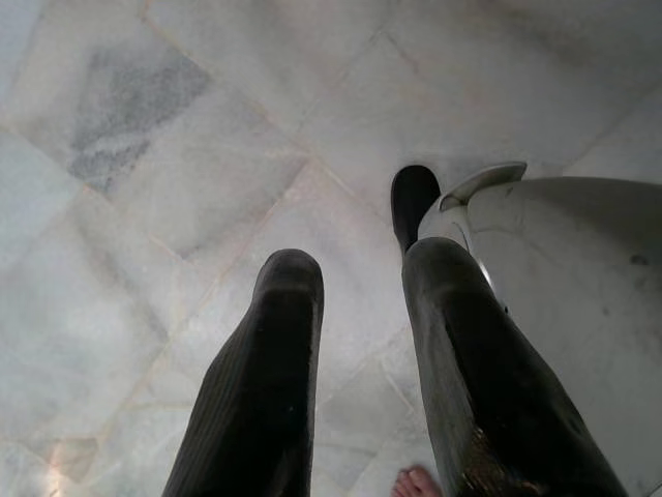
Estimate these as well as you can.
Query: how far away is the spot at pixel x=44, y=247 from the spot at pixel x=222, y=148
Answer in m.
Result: 0.331
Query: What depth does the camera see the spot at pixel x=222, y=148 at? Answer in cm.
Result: 61.3
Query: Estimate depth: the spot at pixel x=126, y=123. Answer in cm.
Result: 61.7
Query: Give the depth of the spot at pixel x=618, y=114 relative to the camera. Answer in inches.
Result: 22.4
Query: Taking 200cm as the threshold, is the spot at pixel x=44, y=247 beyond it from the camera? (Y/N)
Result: N
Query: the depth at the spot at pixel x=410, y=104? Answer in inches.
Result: 23.1
